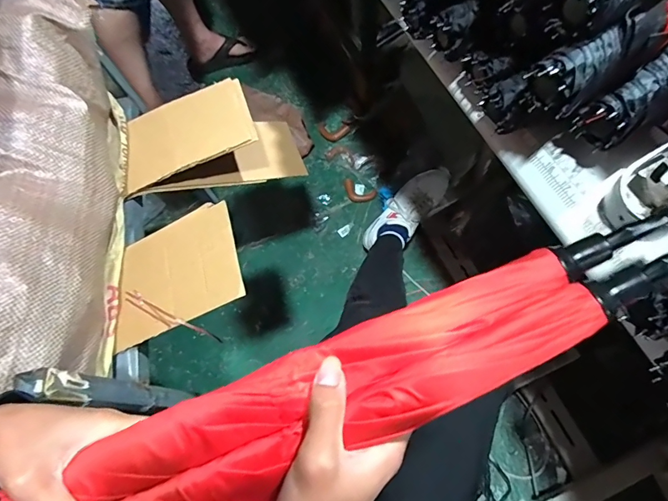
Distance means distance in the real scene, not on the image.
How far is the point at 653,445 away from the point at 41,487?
102.4 centimetres

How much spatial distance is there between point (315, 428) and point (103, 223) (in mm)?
479

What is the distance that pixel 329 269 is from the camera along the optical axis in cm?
115.5

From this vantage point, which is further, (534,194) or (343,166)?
(343,166)

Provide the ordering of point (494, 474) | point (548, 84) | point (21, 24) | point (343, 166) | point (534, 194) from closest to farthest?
point (548, 84) < point (534, 194) < point (21, 24) < point (494, 474) < point (343, 166)

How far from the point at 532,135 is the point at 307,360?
1.045 feet

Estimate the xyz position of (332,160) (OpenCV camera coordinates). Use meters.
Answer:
(0.000, -0.281, 1.266)

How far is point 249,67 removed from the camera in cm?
139.1

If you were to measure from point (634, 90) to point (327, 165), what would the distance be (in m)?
0.991

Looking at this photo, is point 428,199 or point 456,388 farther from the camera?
point 428,199

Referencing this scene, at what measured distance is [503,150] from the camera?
0.431 metres

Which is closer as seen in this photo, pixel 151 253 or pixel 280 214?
pixel 151 253

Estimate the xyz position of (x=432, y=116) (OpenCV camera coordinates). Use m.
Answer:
(0.268, -0.361, 1.080)

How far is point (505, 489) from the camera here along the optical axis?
0.888m

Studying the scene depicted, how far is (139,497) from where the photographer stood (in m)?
0.312

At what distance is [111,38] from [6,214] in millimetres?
613

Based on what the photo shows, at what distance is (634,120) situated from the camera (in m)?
0.317

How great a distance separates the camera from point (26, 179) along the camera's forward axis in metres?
0.537

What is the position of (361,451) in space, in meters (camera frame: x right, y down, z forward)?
(0.019, 0.136, 0.274)

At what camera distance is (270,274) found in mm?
1167

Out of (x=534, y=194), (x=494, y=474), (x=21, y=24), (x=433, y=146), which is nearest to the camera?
(x=534, y=194)

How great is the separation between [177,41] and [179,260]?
1.216 meters

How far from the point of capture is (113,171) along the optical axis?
0.663 meters
